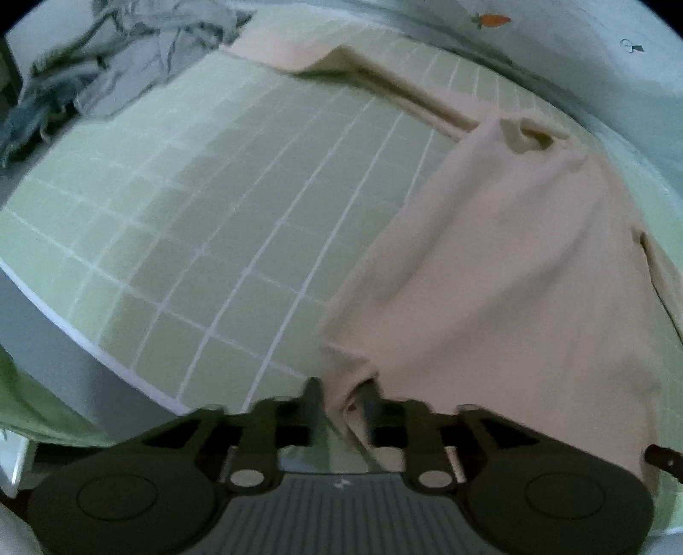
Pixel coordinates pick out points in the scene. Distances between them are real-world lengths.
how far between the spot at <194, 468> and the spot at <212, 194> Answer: Approx. 0.210 metres.
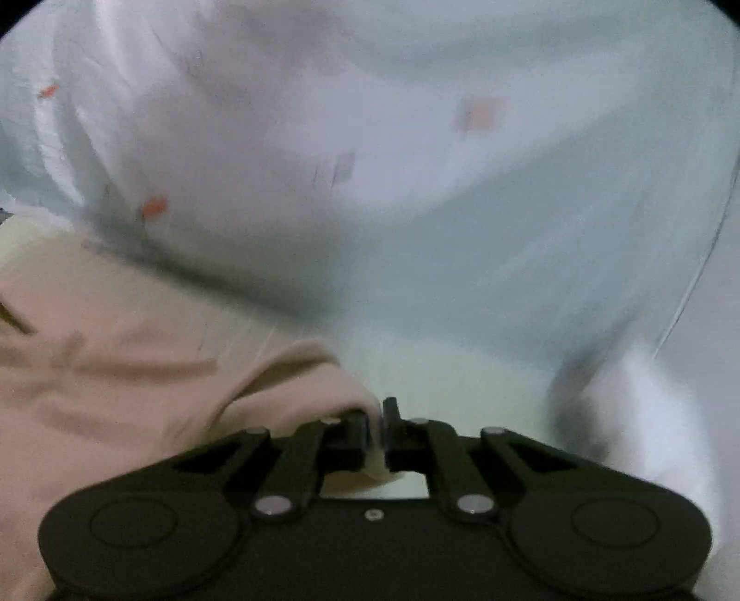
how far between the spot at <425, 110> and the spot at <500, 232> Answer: Approx. 0.200 metres.
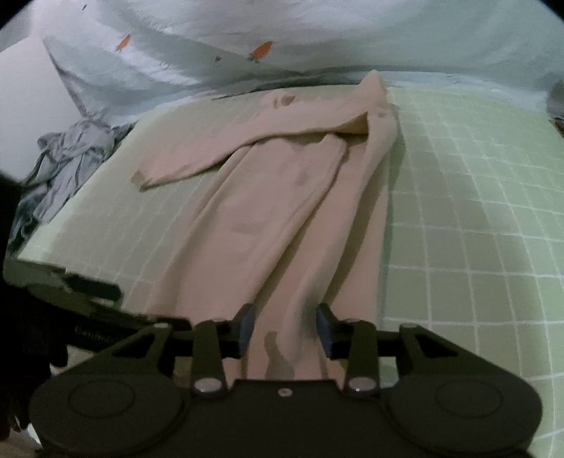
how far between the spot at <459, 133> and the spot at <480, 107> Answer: Approx. 0.183 metres.
